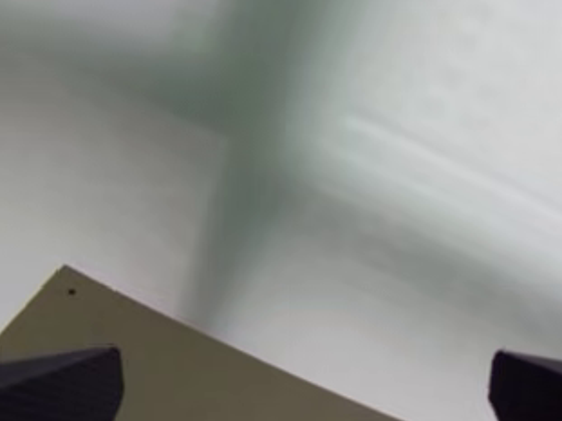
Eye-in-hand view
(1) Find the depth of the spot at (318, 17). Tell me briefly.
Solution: It's 0.455 meters away.
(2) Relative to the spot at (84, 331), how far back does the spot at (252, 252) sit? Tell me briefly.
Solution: Depth difference is 0.077 meters.
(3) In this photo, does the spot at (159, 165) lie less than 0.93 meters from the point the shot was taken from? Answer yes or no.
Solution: Yes.
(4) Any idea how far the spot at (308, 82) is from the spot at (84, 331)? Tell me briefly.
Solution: Approximately 0.274 meters.
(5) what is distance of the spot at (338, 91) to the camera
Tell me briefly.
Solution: The depth is 0.482 meters.
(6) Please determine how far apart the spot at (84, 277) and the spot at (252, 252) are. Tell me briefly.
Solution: ~0.157 meters
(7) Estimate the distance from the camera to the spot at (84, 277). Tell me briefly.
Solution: Close to 0.546 meters.
